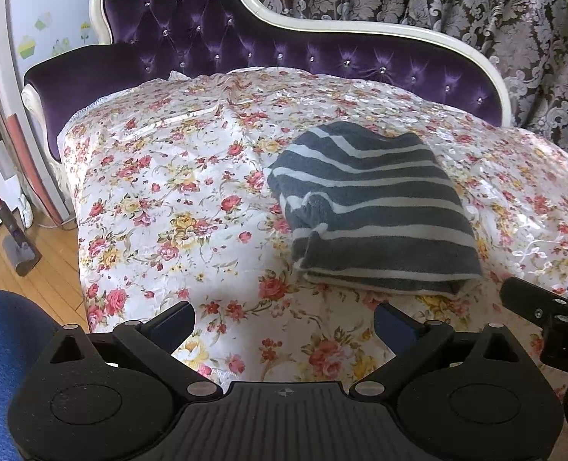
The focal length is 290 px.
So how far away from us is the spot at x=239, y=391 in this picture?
Estimated at 59 millimeters.
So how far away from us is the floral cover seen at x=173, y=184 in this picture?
Estimated at 325 millimeters.
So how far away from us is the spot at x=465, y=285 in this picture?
Estimated at 198 millimeters.
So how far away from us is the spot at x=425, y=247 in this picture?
Estimated at 190 millimeters.
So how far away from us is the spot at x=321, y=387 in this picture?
Estimated at 61 millimeters.
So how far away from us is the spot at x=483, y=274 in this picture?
Estimated at 229 millimeters.
